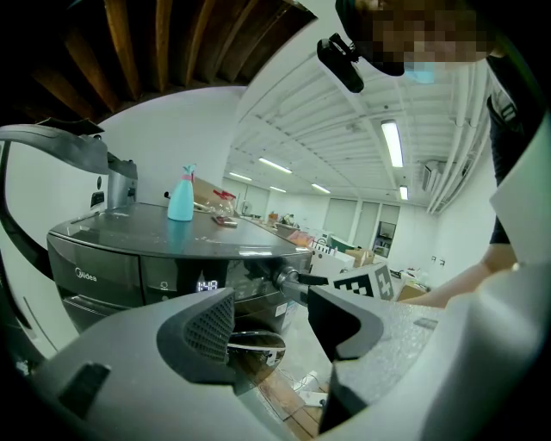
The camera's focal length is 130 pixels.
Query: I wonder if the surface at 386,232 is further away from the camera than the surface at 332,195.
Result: no
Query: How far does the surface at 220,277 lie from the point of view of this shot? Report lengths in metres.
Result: 0.20
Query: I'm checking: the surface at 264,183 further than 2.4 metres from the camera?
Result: yes
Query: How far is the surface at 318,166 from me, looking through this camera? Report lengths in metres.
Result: 3.75
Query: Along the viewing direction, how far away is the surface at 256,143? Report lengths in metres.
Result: 3.35
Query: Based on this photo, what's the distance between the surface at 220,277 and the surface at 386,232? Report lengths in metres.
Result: 6.24
